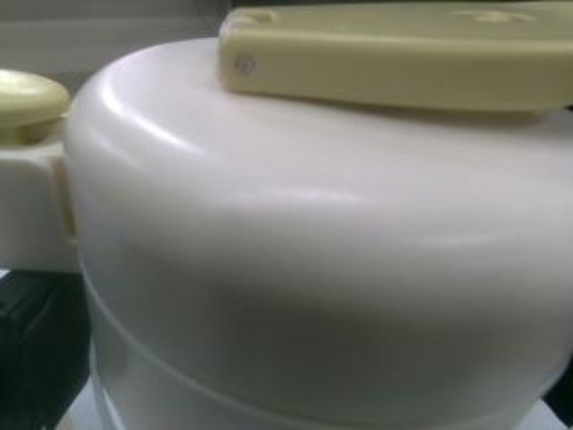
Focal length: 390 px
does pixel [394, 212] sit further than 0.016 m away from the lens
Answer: Yes
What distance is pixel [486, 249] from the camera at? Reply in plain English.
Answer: Its depth is about 0.039 m.
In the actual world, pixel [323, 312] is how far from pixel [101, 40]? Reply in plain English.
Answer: It's about 1.440 m.
